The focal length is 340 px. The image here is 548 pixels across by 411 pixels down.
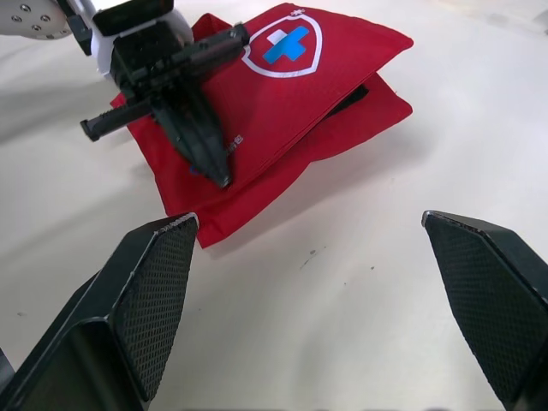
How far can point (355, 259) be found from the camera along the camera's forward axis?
203mm

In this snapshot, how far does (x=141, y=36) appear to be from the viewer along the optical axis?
21.1cm

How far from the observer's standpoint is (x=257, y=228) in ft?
0.714

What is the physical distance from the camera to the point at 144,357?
6.4 cm

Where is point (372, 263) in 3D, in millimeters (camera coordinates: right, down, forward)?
(58, 36, 201)

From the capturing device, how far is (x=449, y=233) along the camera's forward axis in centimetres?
8.7

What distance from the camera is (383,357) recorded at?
17.0 cm

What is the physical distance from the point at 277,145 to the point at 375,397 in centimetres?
14.1

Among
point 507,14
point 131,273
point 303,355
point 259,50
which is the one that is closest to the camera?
point 131,273

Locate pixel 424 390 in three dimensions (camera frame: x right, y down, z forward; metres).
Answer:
(0.071, 0.089, 0.158)

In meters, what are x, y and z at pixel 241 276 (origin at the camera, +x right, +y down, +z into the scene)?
(-0.020, 0.042, 0.197)

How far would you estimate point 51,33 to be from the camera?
27.4cm

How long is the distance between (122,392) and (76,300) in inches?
0.75

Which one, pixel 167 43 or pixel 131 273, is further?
pixel 167 43

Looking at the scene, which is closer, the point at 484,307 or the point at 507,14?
the point at 484,307

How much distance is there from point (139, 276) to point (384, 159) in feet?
0.732

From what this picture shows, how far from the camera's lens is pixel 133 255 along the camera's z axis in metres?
0.069

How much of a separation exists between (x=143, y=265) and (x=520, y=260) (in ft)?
0.246

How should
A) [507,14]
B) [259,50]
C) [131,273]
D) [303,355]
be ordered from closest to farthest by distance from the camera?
[131,273]
[303,355]
[259,50]
[507,14]

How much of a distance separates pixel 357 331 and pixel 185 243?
12.4 cm

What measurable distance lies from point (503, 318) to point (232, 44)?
0.670 ft

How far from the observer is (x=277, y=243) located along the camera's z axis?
211 millimetres
